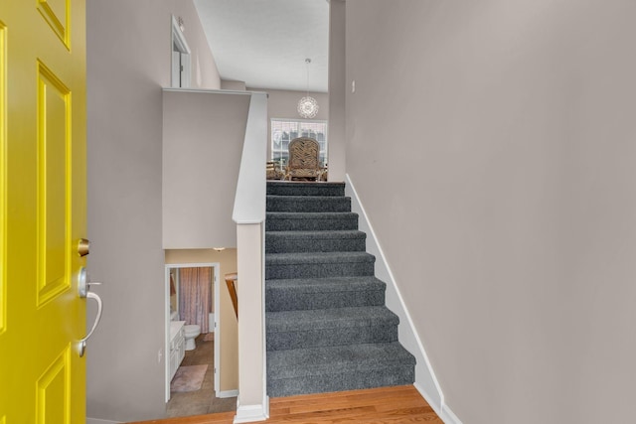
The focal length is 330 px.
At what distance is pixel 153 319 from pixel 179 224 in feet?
3.00

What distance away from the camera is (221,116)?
3.31m

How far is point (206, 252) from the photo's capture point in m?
4.21

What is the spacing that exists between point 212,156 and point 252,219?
190cm

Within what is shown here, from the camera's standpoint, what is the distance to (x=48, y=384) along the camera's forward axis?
2.44 ft

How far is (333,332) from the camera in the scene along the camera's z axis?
2.12 metres

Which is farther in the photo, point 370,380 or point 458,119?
point 370,380

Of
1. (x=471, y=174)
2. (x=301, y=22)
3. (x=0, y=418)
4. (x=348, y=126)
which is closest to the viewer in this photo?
(x=0, y=418)

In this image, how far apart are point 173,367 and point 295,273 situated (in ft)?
12.9

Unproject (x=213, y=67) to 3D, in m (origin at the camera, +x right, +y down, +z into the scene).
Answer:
(-2.05, -2.84, 6.39)

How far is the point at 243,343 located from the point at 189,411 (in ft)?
11.8

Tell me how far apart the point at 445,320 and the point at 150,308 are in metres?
2.57

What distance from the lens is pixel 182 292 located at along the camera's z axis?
6969 mm

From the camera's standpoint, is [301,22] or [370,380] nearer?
[370,380]

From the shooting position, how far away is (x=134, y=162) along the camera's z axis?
103 inches

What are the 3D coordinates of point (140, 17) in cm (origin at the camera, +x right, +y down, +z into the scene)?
(-149, -164, 275)

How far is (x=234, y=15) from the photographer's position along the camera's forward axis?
489 centimetres

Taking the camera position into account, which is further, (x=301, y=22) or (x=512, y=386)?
(x=301, y=22)

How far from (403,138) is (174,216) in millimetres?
2346

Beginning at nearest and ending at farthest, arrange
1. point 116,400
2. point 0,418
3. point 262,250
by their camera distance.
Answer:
point 0,418
point 262,250
point 116,400

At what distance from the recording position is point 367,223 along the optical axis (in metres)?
2.86

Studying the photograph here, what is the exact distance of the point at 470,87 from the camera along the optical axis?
58.0 inches

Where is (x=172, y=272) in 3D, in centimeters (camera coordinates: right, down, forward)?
(-305, 127, 683)
